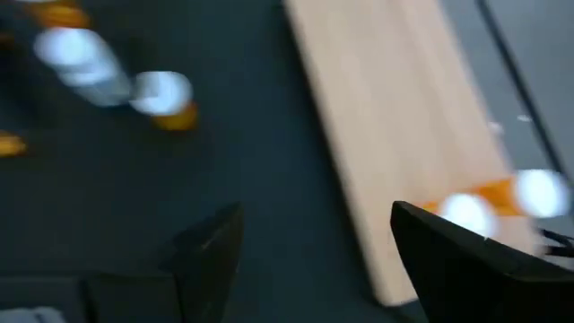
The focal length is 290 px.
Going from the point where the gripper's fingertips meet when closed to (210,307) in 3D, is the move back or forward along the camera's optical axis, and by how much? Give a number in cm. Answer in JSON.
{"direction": "back", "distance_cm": 3.5}

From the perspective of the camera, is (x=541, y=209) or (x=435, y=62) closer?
(x=541, y=209)

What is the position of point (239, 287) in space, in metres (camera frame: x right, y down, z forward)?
(-0.053, 0.138, 0.320)

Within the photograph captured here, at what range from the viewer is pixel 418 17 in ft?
1.216

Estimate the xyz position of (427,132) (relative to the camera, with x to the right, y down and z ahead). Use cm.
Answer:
(16.3, -3.6, 33.8)

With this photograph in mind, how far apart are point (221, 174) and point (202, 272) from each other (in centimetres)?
28.3

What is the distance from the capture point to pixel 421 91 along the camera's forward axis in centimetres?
34.9

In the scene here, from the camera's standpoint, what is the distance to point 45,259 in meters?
0.303

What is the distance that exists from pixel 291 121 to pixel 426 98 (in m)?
0.166

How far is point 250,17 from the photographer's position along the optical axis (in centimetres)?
39.4

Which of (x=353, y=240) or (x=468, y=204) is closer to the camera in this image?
(x=468, y=204)

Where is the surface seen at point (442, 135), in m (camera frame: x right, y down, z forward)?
(0.182, -0.033, 0.340)

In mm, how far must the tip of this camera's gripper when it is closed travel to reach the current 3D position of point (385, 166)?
236

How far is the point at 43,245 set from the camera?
0.305 metres

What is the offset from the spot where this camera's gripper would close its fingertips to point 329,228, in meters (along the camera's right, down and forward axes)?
(0.039, 0.059, 0.238)

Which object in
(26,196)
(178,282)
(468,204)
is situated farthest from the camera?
(26,196)

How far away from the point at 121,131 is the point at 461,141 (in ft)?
1.318

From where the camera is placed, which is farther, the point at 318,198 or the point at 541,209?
the point at 318,198

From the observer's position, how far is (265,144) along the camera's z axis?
35.9 centimetres

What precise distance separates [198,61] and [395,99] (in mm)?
250

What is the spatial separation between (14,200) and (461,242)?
0.416 meters

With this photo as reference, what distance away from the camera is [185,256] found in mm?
64

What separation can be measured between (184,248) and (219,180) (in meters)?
0.280

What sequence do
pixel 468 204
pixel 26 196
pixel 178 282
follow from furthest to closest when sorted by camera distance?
pixel 26 196 > pixel 468 204 > pixel 178 282

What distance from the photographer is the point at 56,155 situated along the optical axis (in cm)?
32.6

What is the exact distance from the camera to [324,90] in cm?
33.4

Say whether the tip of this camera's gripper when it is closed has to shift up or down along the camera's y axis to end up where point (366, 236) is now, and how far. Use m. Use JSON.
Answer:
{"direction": "down", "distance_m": 0.059}
